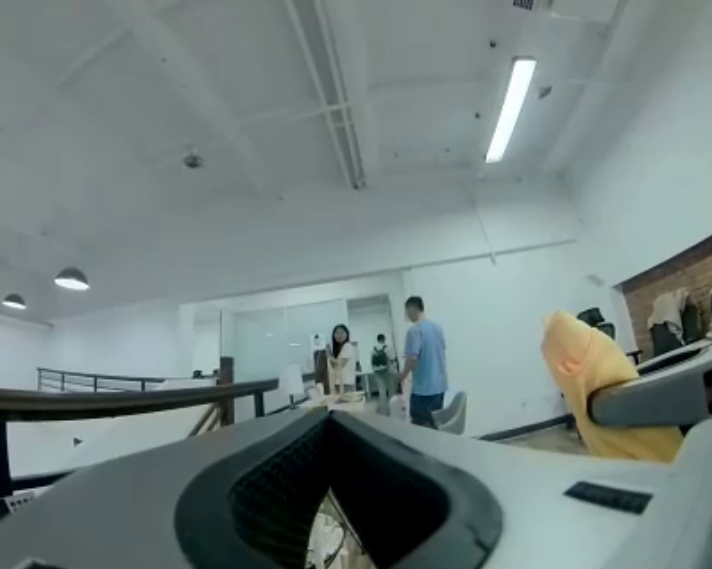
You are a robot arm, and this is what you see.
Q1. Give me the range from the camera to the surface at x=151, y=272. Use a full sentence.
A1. In this image, the depth of the surface at x=151, y=272 is roughly 351 centimetres.

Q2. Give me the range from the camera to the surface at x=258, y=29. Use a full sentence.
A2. In this image, the depth of the surface at x=258, y=29 is roughly 154 centimetres.

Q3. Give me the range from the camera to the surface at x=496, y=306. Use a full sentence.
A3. In this image, the depth of the surface at x=496, y=306 is roughly 306 centimetres.

